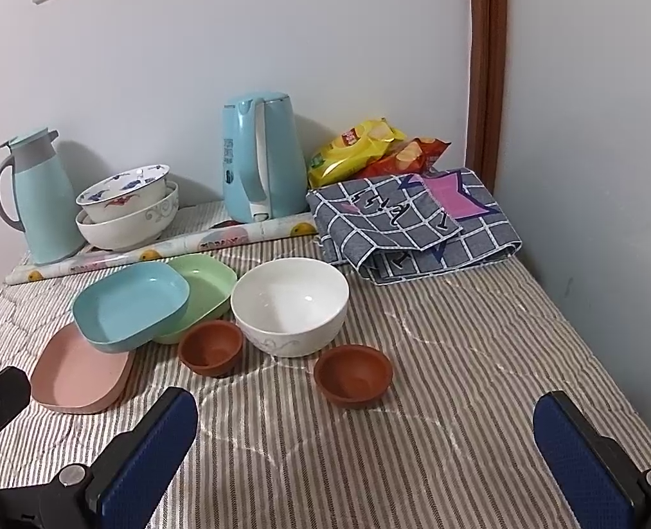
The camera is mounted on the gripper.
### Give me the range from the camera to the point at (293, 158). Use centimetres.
61.9 cm

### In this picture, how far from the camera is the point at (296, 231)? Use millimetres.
600 mm

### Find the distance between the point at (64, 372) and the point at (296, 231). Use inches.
15.4 in

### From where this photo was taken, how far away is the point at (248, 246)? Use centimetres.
60.2 cm

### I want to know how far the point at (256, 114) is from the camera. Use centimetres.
52.1 cm

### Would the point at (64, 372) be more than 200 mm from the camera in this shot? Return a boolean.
True

